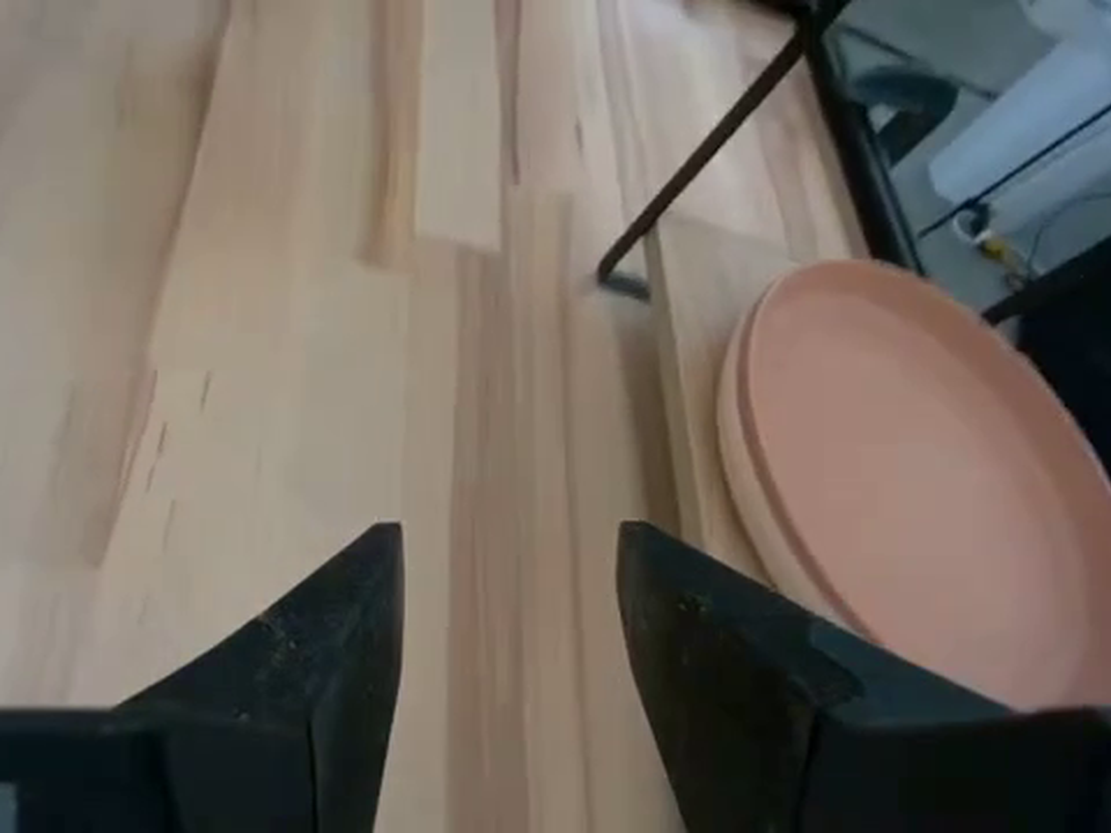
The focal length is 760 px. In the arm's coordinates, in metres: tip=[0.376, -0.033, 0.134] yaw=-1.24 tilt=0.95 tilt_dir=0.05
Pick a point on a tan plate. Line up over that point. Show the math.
Tan plate: at (929, 484)
Where the gripper would land: (312, 713)
Offset right in the picture ≈ 0.234 m
Offset up in the picture ≈ 0.095 m
Picture right, in the arm's axes = (cos(yaw), sin(yaw)) = (cos(-1.24), sin(-1.24)) = (0.325, -0.946)
Picture up, in the arm's axes = (-sin(yaw), cos(yaw)) = (0.946, 0.325)
Move = offset right * picture right + offset up * picture up = 0.234 * (0.325, -0.946) + 0.095 * (0.946, 0.325) = (0.166, -0.190) m
New position = tip + move = (0.376, -0.033) + (0.166, -0.190) = (0.542, -0.223) m
Distance to move = sqrt(0.166^2 + (-0.190)^2) = 0.252 m
Already lined up (within 0.02 m)? 0.252 >= 0.02, so no
